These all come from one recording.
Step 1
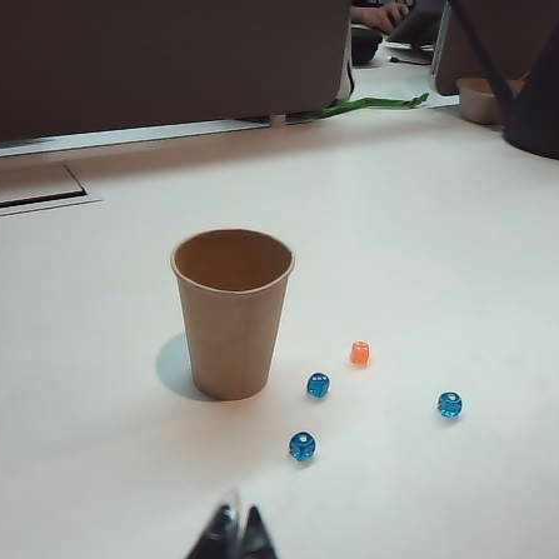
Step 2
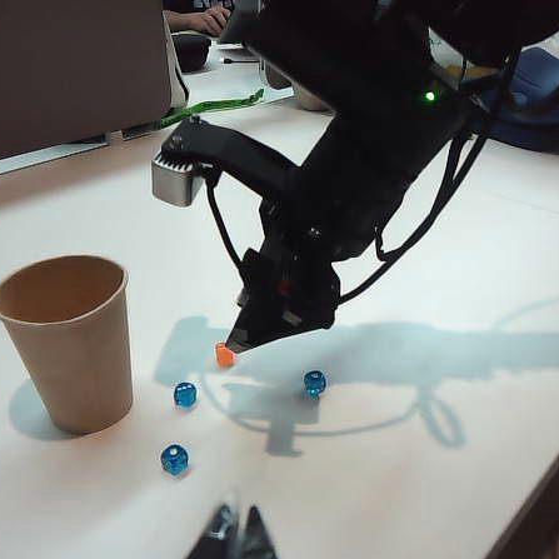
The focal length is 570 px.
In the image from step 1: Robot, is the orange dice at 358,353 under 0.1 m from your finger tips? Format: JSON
{"answer": false}
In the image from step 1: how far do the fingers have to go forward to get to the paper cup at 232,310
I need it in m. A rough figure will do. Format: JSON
{"answer_m": 0.21}
